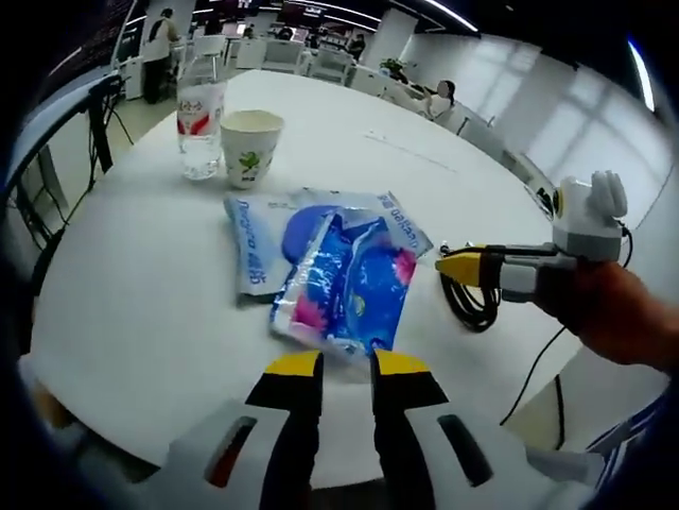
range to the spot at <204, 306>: 15.3 cm
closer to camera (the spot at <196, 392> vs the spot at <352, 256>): the spot at <196, 392>
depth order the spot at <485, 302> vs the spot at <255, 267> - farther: the spot at <485, 302>
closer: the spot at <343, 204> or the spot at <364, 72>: the spot at <343, 204>
